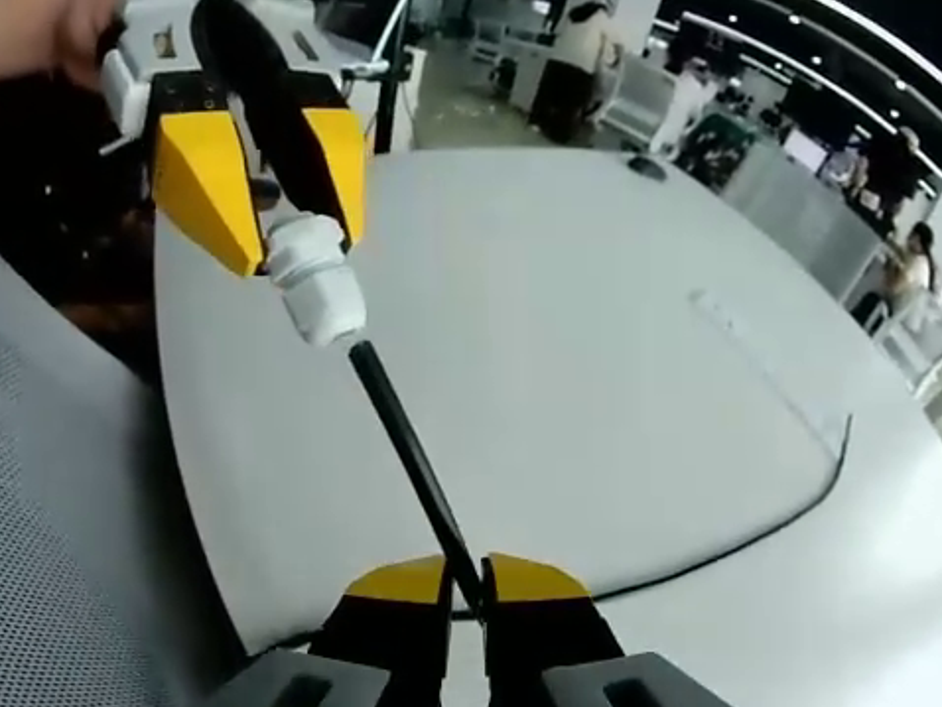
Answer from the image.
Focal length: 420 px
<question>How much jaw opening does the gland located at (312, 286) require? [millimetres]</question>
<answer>Approx. 18 mm</answer>
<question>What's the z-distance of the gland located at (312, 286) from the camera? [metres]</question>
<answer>Approx. 0.093 m</answer>
